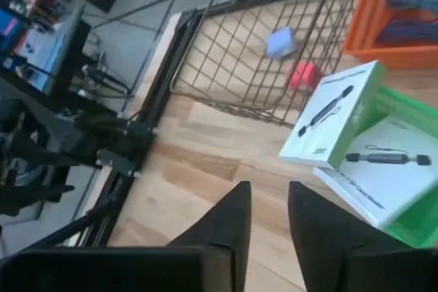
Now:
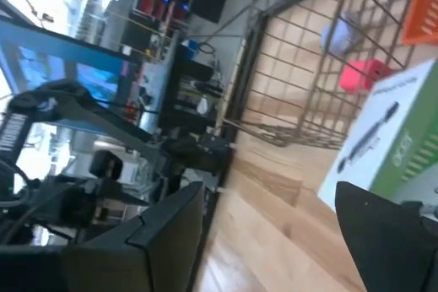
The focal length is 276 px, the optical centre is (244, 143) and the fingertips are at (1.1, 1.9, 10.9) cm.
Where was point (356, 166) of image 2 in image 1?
[320, 127]
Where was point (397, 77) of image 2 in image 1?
[344, 72]
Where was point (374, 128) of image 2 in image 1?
[332, 102]
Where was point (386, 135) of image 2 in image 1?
[346, 104]
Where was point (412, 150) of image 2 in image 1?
[363, 115]
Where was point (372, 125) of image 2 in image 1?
[330, 101]
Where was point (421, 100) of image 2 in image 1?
[369, 85]
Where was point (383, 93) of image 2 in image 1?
[333, 82]
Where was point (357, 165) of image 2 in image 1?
[320, 127]
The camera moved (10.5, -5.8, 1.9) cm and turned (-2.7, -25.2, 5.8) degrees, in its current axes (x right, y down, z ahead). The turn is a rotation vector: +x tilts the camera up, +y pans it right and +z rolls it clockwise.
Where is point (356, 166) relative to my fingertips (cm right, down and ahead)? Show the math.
Match in image 1: (320, 127)
Lens distortion: small
Without the rotation = (320, 127) rotated by (2.7, 25.2, -5.8) degrees = (478, 91)
Parallax in x = 478 - 356 = 122 px
Pixels from centre = 478 - 244 = 234 px
Depth = (focal length × move right - pixels from centre × move ahead) / parallax = (276 × 10.5 - 234 × 1.9) / 122 = (2898 - 444.6) / 122 = 2453.4 / 122 = 20.1 cm
Right of the camera = (x - centre x) × depth / focal length = (356 - 244) × 20.1 / 276 = 8.2 cm
Down from the camera = (y - centre y) × depth / focal length = (166 - 143) × 20.1 / 276 = 1.7 cm
From the fingertips = (right, down, depth) - fingertips = (8.2, 1.7, 20.1) - (1.1, 1.9, 10.9) = (7.1, -0.2, 9.2) cm
Between the fingers? no
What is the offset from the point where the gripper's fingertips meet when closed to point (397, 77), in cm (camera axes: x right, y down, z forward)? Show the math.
Match in image 1: (344, 72)
Lens distortion: small
Without the rotation = (344, 72) rotated by (2.7, 25.2, -5.8) degrees = (512, 11)
Parallax in x = 512 - 397 = 115 px
Pixels from centre = 512 - 244 = 268 px
Depth = (focal length × move right - pixels from centre × move ahead) / parallax = (276 × 10.5 - 268 × 1.9) / 115 = (2898 - 509.2) / 115 = 2388.8 / 115 = 20.8 cm
Right of the camera = (x - centre x) × depth / focal length = (397 - 244) × 20.8 / 276 = 11.5 cm
Down from the camera = (y - centre y) × depth / focal length = (77 - 143) × 20.8 / 276 = -5.0 cm
From the fingertips = (right, down, depth) - fingertips = (11.5, -5.0, 20.8) - (1.1, 1.9, 10.9) = (10.4, -6.9, 9.9) cm
Between the fingers? no
